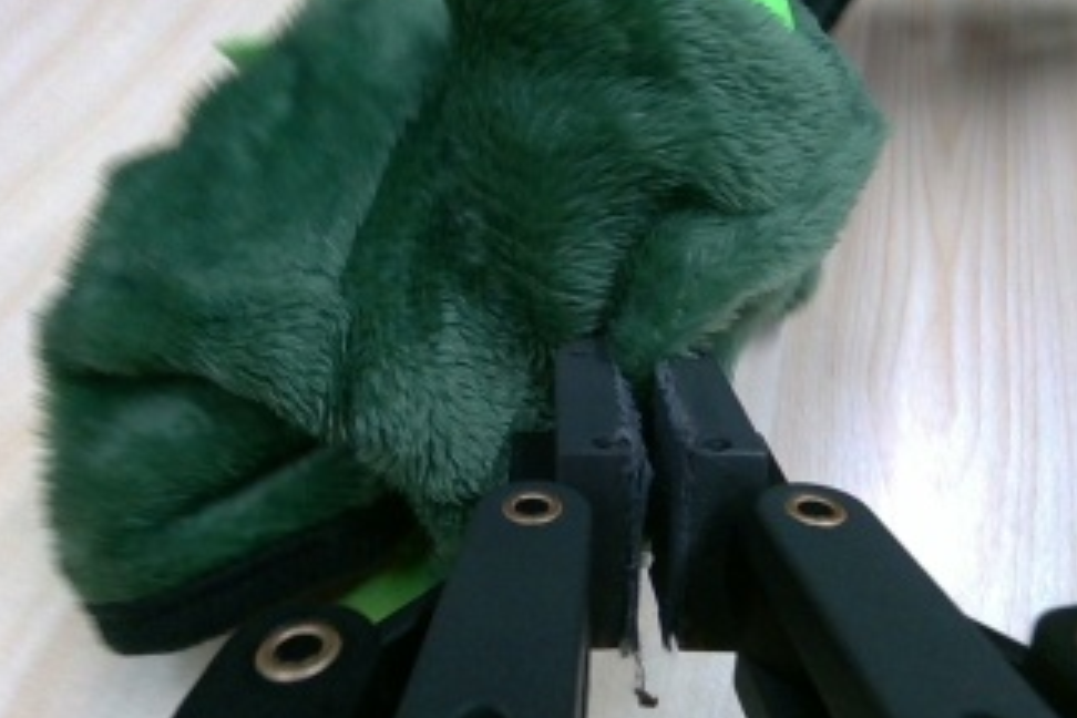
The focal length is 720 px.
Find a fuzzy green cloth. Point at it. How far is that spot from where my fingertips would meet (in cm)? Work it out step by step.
Where the fingertips would meet: pixel (626, 397), depth ≈ 11.4 cm
Fuzzy green cloth: pixel (533, 154), depth ≈ 9.7 cm
Forward = object depth − fingertip depth = 9.7 − 11.4 = -1.7 cm
Right of the fingertips ≈ -1.4 cm
Down from the fingertips ≈ -3.4 cm
Distance = √(forward² + right² + down²) = √((-1.7)² + (-1.4)² + (-3.4)²) = 4.1 cm
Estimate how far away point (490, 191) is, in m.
0.118
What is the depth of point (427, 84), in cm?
12.3
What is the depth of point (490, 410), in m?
0.098
